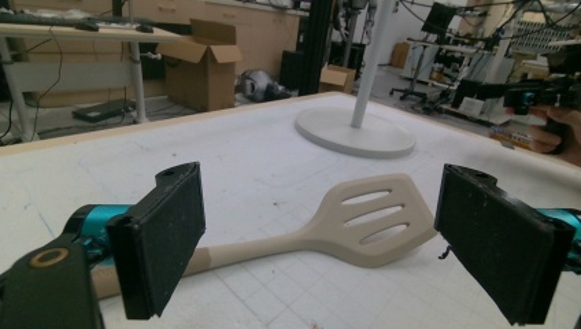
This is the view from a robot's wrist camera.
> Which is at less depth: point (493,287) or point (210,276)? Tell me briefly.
It looks like point (493,287) is nearer.
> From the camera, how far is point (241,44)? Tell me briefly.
Depth: 117.3 in.
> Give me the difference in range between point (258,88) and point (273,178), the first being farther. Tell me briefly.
Point (258,88) is 87.5 in farther back.
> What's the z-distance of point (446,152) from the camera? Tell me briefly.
Somewhere near 19.7 in.
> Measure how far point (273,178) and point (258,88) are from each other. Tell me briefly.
Estimated: 92.0 in.
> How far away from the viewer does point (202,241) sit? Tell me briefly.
Point (202,241) sits about 9.6 in away.
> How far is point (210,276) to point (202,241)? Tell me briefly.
roughly 1.4 in
